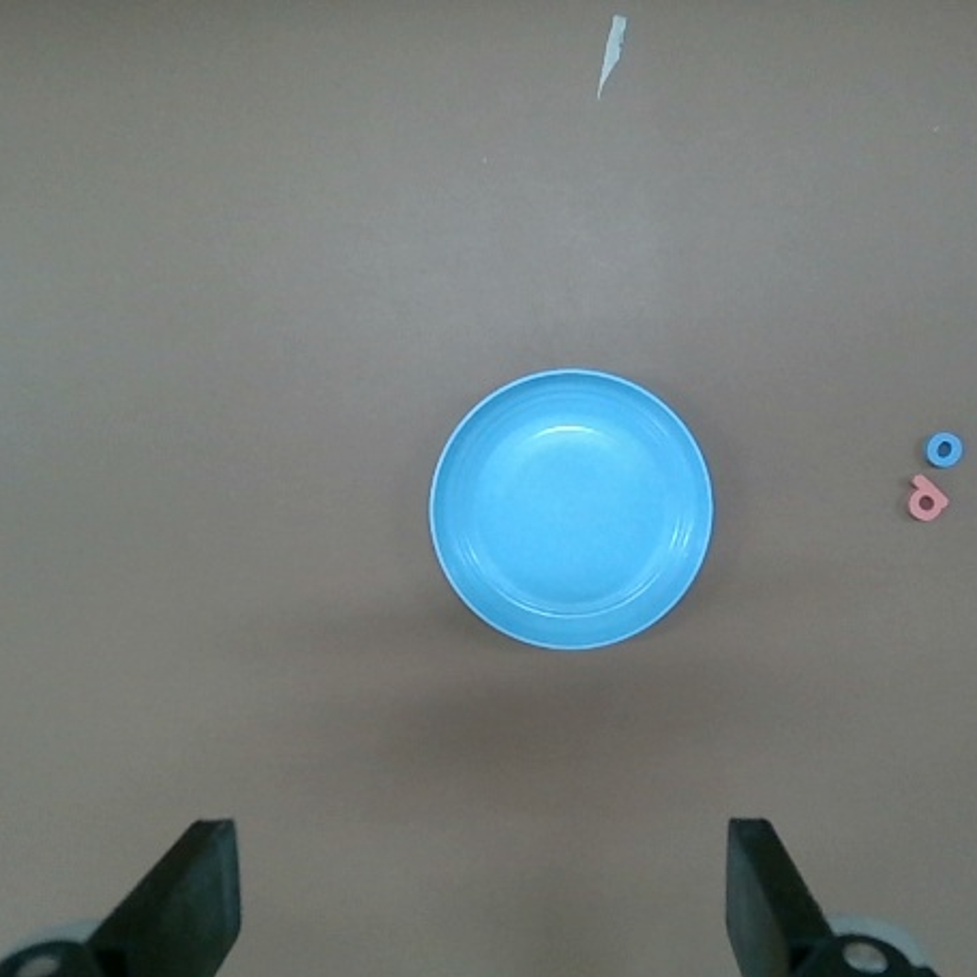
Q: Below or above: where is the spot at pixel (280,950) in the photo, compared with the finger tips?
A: Below.
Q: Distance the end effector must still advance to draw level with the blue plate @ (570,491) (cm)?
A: 43.9 centimetres.
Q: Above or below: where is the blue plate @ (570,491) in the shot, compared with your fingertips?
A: Above.
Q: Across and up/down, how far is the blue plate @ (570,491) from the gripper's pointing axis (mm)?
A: Right 33 millimetres, up 47 millimetres.
